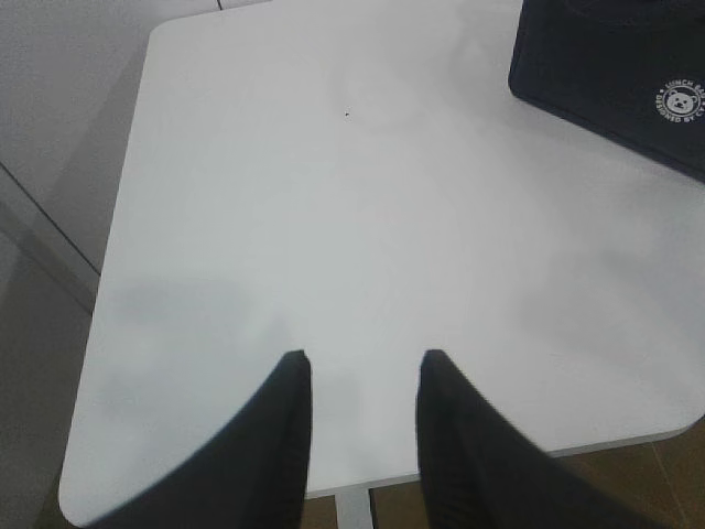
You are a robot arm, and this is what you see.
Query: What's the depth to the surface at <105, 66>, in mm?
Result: 590 mm
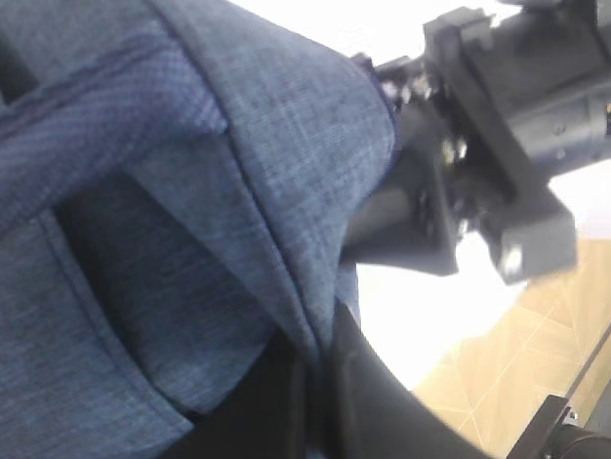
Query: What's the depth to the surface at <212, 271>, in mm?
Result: 101 mm
